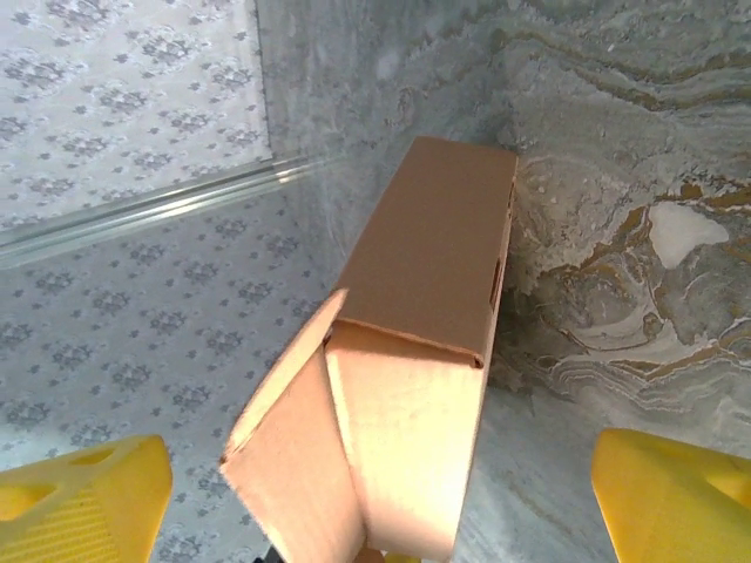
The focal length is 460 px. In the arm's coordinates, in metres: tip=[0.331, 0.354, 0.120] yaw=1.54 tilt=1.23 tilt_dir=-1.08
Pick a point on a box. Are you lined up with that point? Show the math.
Box: at (411, 352)
Where the gripper would land if it went straight down: (736, 295)
Gap right in the image ≈ -0.019 m
Gap up in the image ≈ 0.000 m
Image right, in the arm's axes = (cos(yaw), sin(yaw)) = (cos(1.54), sin(1.54)) = (0.031, 1.000)
Image up, in the arm's axes = (-sin(yaw), cos(yaw)) = (-1.000, 0.031)
Move = gap right · image right + gap up · image up = -0.019 · (0.031, 1.000) + 0.000 · (-1.000, 0.031) = (-0.001, -0.019) m
New position = tip + move = (0.331, 0.354) + (-0.001, -0.019) = (0.330, 0.335) m
Length of the move = √((-0.001)² + (-0.019)²) = 0.019 m
Lined up (within 0.02 m)? 0.019 < 0.02, so yes
